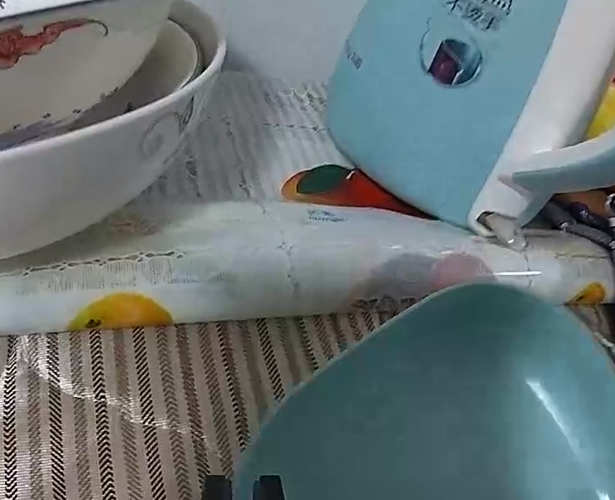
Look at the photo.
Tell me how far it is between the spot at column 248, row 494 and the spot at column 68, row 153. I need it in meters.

Around 0.099 m.

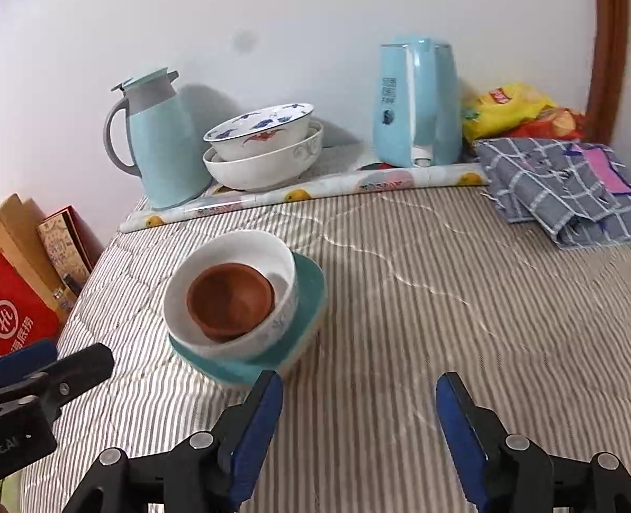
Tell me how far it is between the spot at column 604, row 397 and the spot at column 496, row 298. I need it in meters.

Around 0.150 m.

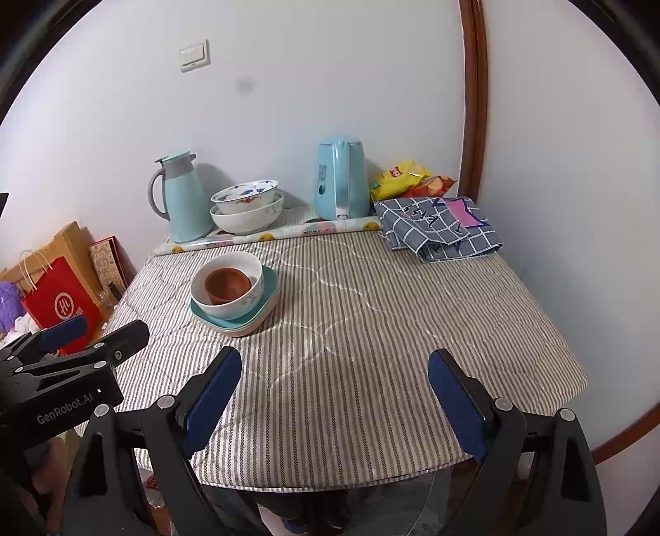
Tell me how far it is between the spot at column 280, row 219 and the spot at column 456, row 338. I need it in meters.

Around 0.531 m.

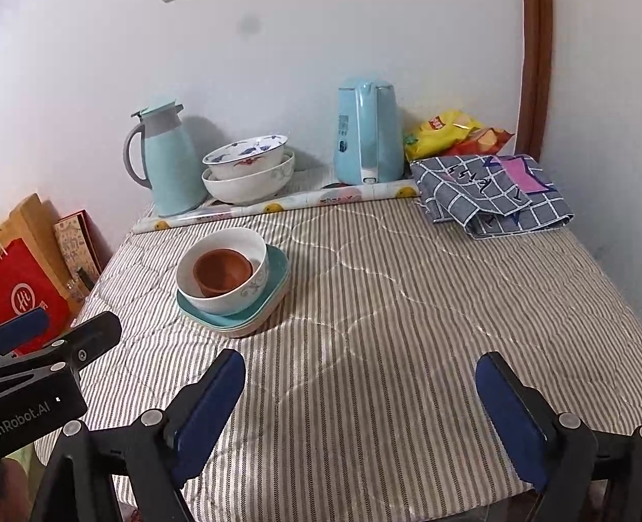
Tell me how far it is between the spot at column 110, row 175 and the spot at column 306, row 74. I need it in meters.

Around 0.589 m.

